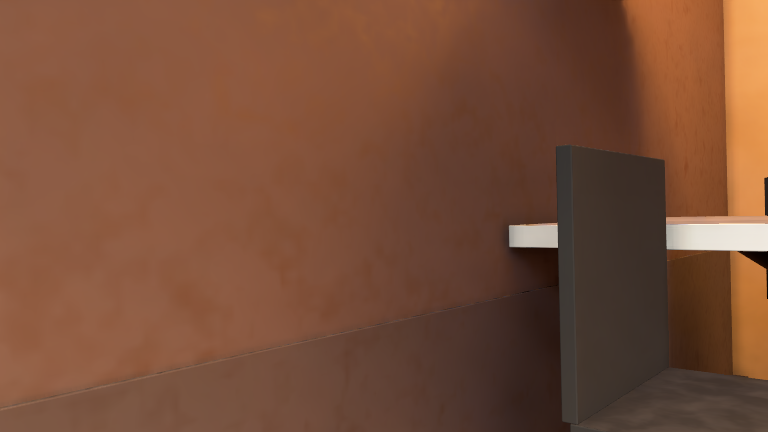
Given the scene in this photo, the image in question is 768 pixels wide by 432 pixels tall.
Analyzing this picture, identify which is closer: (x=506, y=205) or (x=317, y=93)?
(x=317, y=93)

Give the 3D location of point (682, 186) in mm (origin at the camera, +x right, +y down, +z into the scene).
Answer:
(954, -94, 2052)

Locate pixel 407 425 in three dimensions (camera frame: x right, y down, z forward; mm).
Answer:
(35, 310, 950)

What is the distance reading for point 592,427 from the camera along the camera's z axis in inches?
28.43

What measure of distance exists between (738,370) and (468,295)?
1.93 m

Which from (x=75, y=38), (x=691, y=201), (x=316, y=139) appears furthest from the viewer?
(x=691, y=201)

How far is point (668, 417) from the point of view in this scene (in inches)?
29.55

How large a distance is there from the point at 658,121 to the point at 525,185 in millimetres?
848

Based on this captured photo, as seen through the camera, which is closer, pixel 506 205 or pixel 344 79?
pixel 344 79

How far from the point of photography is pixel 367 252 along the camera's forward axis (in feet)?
2.94

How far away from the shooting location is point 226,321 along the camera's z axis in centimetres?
71.5

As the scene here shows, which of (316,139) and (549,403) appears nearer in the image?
(316,139)

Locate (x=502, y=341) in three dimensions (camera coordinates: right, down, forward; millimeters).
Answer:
(215, 228, 1164)

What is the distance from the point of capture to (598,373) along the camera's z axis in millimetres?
777

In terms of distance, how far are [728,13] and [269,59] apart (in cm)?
235.4

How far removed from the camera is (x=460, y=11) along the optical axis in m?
1.09

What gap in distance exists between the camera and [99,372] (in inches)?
23.80

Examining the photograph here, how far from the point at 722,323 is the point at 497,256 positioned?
5.433 ft

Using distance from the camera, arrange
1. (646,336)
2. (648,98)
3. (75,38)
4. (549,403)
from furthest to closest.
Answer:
(648,98), (549,403), (646,336), (75,38)

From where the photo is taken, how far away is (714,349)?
7.552 ft

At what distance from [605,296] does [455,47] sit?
495 millimetres

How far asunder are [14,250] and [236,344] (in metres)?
0.26

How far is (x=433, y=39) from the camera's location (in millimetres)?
1025
